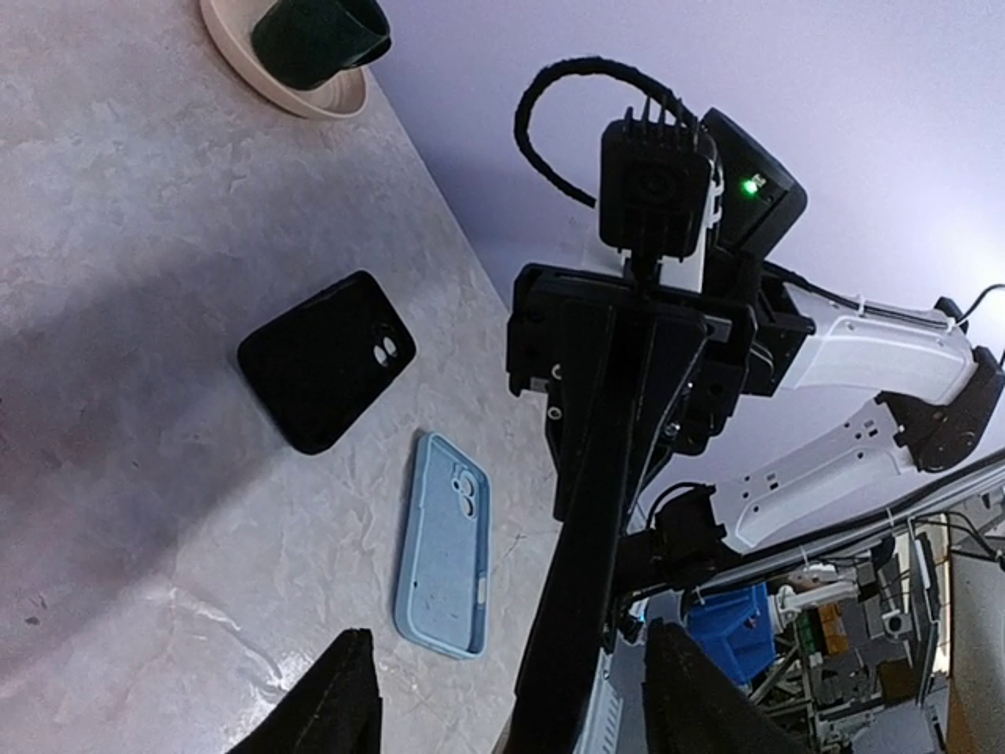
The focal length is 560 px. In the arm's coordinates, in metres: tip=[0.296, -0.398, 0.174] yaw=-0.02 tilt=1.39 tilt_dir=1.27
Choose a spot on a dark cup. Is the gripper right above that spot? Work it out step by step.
Dark cup: pixel (305, 40)
Where the gripper would land: (511, 652)
Error right in the image ≈ -0.113 m
Error up in the image ≈ 0.404 m
Image right, in the arm's axes = (cos(yaw), sin(yaw)) = (cos(-0.02), sin(-0.02)) = (1.000, -0.020)
Image up, in the arm's axes = (-sin(yaw), cos(yaw)) = (0.020, 1.000)
Move = error right · image right + error up · image up = -0.113 · (1.000, -0.020) + 0.404 · (0.020, 1.000) = (-0.105, 0.406) m
New position = tip + move = (0.296, -0.398) + (-0.105, 0.406) = (0.191, 0.008) m
Length of the move = √((-0.105)² + 0.406²) = 0.419 m
Lined up (within 0.02 m)? 0.419 ≥ 0.02, so no
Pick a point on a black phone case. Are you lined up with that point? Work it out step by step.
Black phone case: pixel (322, 360)
Where the gripper would land: (511, 652)
Error right in the image ≈ 0.039 m (measured parallel to the ground, though from here the point appears left of the landing spot)
Error up in the image ≈ 0.207 m
Image right, in the arm's axes = (cos(yaw), sin(yaw)) = (cos(-0.02), sin(-0.02)) = (1.000, -0.020)
Image up, in the arm's axes = (-sin(yaw), cos(yaw)) = (0.020, 1.000)
Move = error right · image right + error up · image up = 0.039 · (1.000, -0.020) + 0.207 · (0.020, 1.000) = (0.043, 0.206) m
New position = tip + move = (0.296, -0.398) + (0.043, 0.206) = (0.339, -0.192) m
Length of the move = √(0.043² + 0.206²) = 0.210 m
Lined up (within 0.02 m)? 0.210 ≥ 0.02, so no
